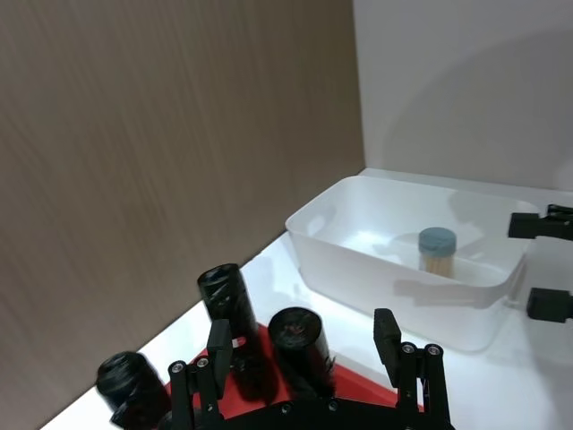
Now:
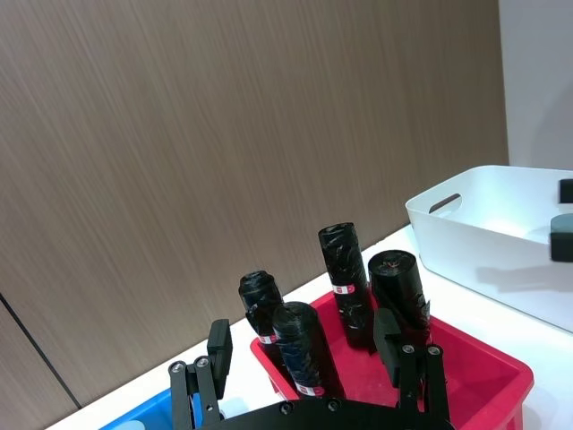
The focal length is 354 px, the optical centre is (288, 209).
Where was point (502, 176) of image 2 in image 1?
[369, 187]
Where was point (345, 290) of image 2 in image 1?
[235, 343]
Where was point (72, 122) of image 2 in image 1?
out of view
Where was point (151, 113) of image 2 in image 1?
out of view
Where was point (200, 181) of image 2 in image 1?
[19, 219]
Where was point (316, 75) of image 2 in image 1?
[177, 76]
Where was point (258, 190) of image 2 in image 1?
[110, 220]
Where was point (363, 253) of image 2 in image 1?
[240, 272]
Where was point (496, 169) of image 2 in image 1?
[363, 181]
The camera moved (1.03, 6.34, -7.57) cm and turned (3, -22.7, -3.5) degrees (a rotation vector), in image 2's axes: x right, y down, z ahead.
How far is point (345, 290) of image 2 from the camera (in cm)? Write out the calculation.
In image 1: (235, 343)
Lens distortion: small
Corrected for the turn = (235, 343) rotated by (-3, 22.7, 3.5) degrees = (369, 368)
Shift in y = 368 - 290 = 78 px
Pixels from centre = 368 - 209 = 159 px
Depth = (focal length × move down - pixels from centre × move ahead) / shift = (354 × 6.34 - 159 × (-7.57)) / 78 = (2244.36 - (-1203.63)) / 78 = 3447.99 / 78 = 44.2 cm
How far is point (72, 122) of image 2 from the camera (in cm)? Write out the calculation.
In image 1: out of view, so can't triangulate
Depth ≈ 45.1 cm
